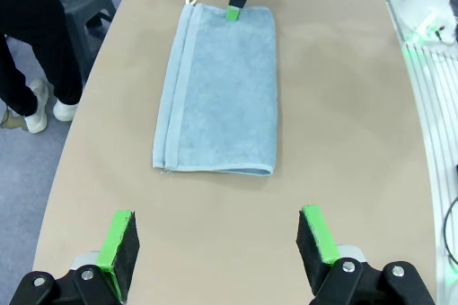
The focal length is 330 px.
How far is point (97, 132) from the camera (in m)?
0.480
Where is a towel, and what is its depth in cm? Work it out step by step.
Pixel: (216, 120)
Endpoints: (163, 86), (275, 92)
Size in the image = √((275 - 163)² + (92 - 86)²) = 112 px
True size ≈ 18.0 cm
Depth = focal length · true size / size in the image = 330 · 18.0 / 112 = 53.0 cm
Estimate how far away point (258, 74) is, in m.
0.537
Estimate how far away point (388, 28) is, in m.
0.627
